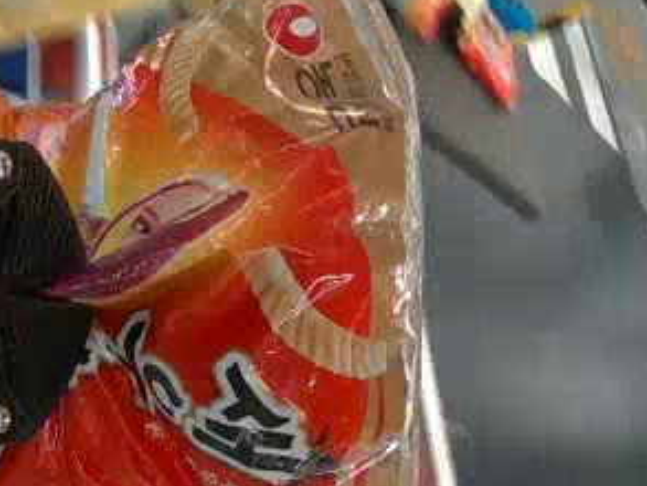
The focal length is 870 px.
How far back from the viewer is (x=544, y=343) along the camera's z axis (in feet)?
11.176

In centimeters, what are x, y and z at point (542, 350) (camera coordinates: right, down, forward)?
(86.2, 42.4, 336.9)

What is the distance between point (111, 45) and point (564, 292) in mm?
3508

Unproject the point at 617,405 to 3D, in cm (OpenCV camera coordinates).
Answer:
(131.4, 72.8, 378.7)

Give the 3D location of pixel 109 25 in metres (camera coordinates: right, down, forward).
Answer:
(-0.106, -0.108, 0.447)

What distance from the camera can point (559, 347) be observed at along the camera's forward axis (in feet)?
11.543

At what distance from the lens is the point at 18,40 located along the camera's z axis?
15.10 inches

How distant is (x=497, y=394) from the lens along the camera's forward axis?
295.4 cm

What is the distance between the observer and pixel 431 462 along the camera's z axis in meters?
2.476

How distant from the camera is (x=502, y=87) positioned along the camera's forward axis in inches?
60.01

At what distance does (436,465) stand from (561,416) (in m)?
0.986

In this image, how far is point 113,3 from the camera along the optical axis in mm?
368

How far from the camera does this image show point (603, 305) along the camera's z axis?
13.462 feet

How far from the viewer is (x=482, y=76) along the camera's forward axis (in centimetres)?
149.1
